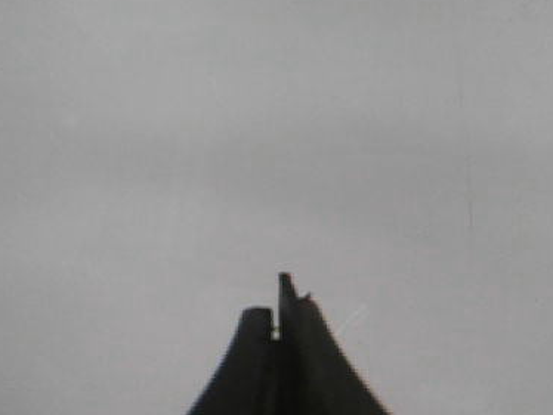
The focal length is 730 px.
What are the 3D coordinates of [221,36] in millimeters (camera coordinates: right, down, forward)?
(-25, -77, 323)

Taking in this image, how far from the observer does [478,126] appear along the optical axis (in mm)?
307

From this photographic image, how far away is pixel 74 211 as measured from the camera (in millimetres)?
373

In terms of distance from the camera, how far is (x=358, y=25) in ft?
1.008

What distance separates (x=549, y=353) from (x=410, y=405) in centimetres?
7.1

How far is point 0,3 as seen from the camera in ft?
1.143

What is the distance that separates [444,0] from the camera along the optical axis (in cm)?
29.7

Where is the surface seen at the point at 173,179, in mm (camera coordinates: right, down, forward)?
(-50, -14, 353)

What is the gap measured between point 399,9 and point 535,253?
120mm

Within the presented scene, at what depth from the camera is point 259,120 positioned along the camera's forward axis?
331 millimetres

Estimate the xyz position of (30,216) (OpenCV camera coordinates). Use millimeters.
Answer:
(-129, 4, 381)

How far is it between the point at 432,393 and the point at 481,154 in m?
0.121

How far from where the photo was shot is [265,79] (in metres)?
0.324

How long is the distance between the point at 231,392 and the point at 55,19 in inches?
11.63

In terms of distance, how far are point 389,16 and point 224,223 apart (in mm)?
125

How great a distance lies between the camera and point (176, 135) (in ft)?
1.131

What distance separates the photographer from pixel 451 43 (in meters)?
0.301

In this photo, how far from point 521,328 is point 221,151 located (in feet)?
0.517

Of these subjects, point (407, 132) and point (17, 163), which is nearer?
point (407, 132)

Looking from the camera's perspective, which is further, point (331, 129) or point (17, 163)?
point (17, 163)
